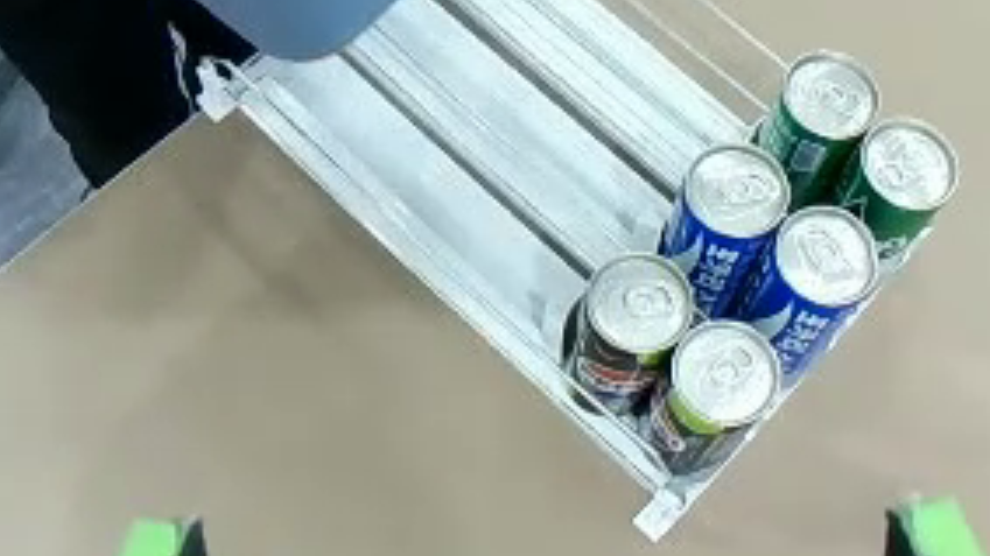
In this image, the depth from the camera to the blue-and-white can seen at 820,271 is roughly 58cm.
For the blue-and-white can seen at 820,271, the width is 5cm.
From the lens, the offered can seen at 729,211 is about 60cm away.
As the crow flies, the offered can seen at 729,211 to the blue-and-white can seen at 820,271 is 5cm.
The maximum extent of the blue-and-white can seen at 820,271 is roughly 7cm.
